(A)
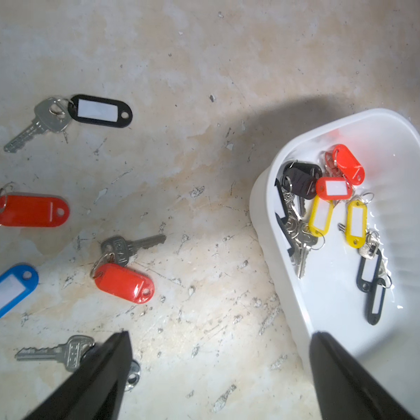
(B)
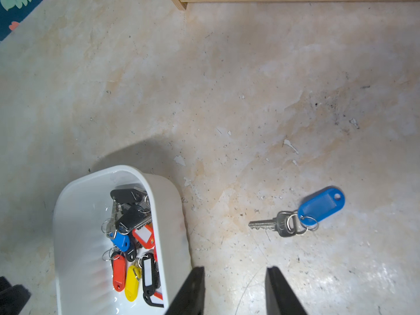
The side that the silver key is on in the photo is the right.
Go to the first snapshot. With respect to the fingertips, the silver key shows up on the left side of the frame.
